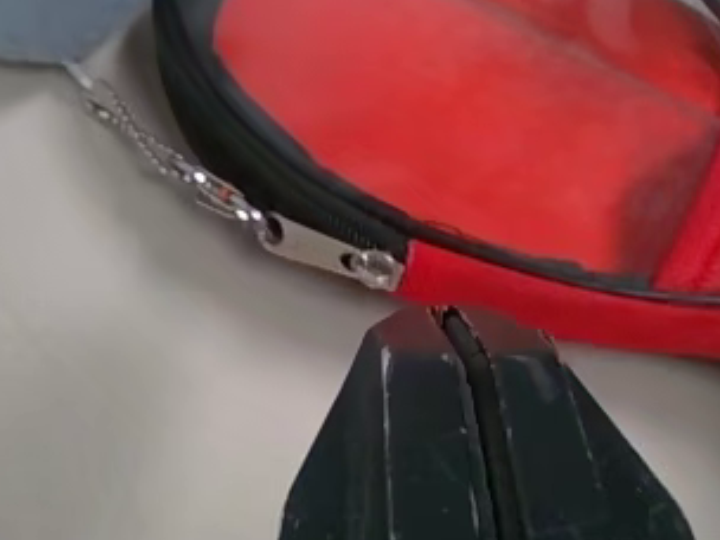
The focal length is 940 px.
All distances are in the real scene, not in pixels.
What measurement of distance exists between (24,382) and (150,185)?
0.178 feet

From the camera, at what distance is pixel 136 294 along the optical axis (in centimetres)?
19.7

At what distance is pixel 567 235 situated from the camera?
20.9 centimetres

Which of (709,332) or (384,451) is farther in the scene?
(709,332)

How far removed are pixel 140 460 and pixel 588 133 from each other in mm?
132

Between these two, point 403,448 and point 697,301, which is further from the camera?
point 697,301

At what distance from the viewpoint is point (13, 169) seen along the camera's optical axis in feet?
0.68

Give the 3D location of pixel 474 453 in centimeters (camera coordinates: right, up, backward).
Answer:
(0.8, -1.3, -6.8)

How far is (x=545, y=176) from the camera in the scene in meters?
0.22

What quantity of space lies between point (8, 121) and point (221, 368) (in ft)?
0.26

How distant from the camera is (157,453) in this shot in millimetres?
180

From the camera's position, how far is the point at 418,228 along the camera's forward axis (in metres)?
0.19

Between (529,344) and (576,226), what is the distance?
13.6 centimetres

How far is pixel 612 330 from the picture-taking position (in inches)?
8.01

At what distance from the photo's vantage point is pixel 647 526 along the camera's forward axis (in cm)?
6.4

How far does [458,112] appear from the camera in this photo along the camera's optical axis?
0.743ft

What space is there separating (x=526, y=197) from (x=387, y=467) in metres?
0.16

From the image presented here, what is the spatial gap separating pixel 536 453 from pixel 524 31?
201 millimetres

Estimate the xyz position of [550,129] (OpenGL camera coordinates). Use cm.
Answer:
(4.7, 3.5, -23.0)

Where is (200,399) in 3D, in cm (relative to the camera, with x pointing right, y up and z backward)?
(-3.2, -2.6, -18.8)
